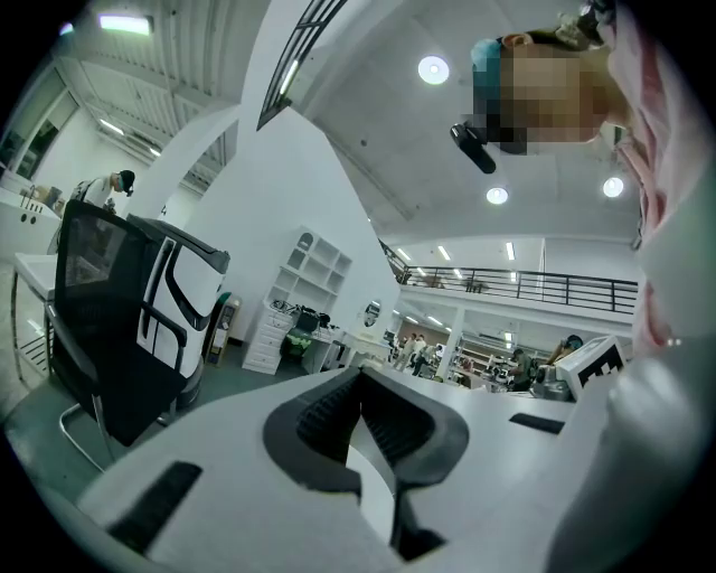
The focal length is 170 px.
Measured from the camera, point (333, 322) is 9 ft away.
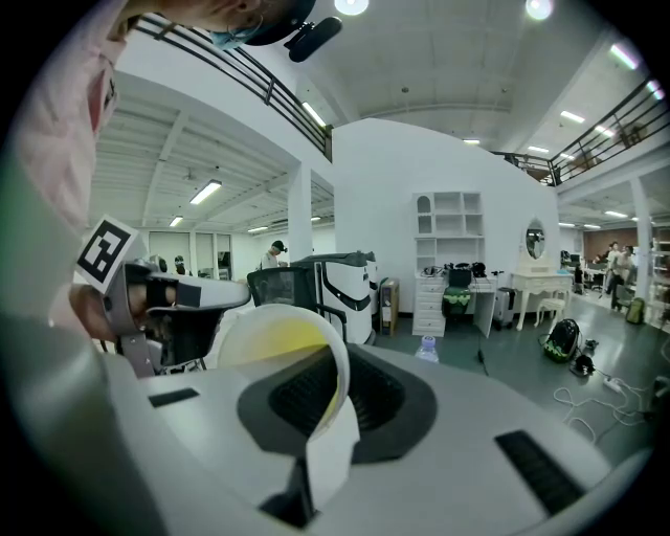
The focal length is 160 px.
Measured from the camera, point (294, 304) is 4 ft away.
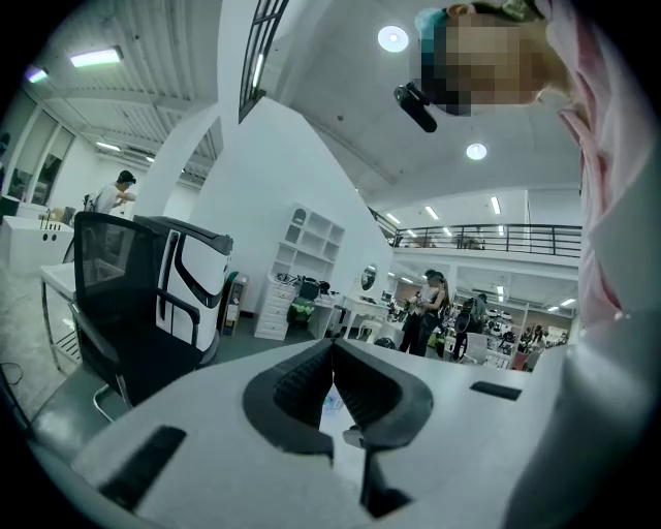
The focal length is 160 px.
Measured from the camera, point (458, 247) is 13 ft away.
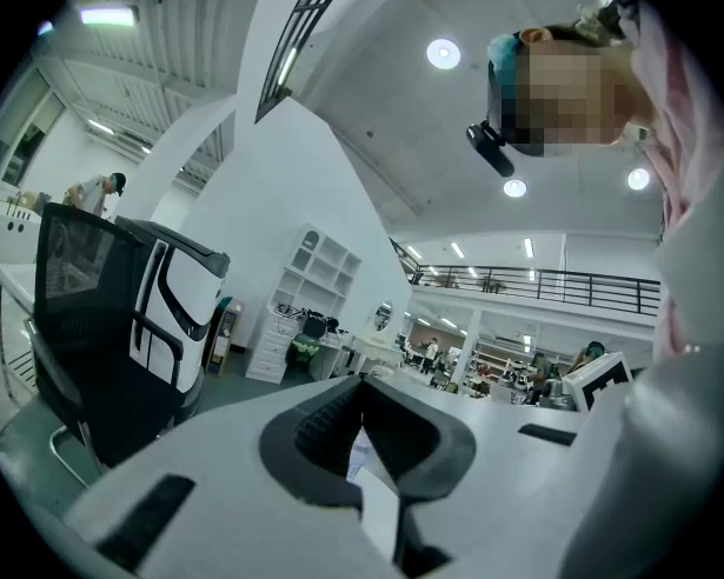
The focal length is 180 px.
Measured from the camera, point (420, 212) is 22 ft away.
